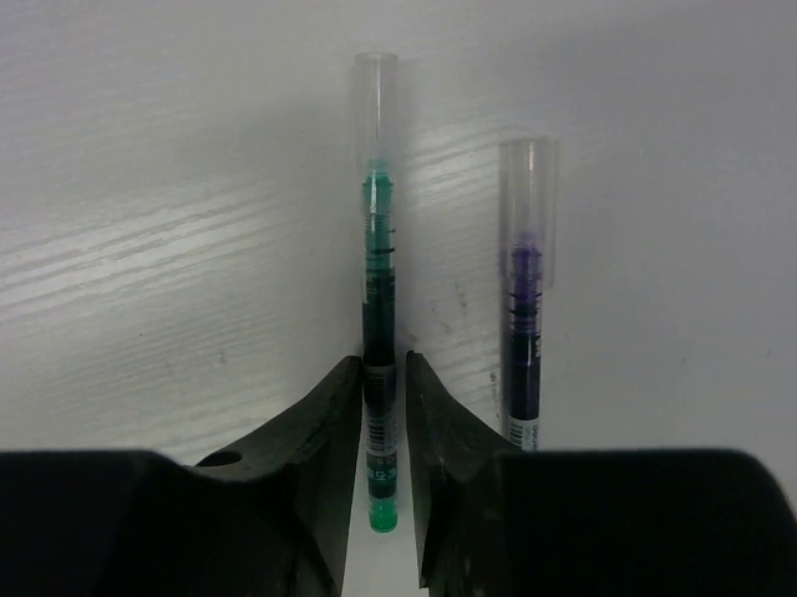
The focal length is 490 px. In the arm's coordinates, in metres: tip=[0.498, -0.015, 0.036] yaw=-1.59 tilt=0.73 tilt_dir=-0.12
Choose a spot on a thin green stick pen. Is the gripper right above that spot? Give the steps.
Thin green stick pen: at (375, 69)
Going straight down, the gripper lands at: (383, 365)
Offset right in the image ≈ -0.001 m
Offset up in the image ≈ 0.085 m
Image right, in the arm's axes = (cos(yaw), sin(yaw)) = (cos(-1.59), sin(-1.59)) = (-0.019, -1.000)
Image up, in the arm's axes = (-sin(yaw), cos(yaw)) = (1.000, -0.019)
Move = offset right · image right + offset up · image up = -0.001 · (-0.019, -1.000) + 0.085 · (1.000, -0.019) = (0.085, -0.001) m
New position = tip + move = (0.498, -0.015) + (0.085, -0.001) = (0.583, -0.016) m
Length of the move = √(0.085² + (-0.001)²) = 0.085 m
Lined up (within 0.02 m)? 0.085 ≥ 0.02, so no
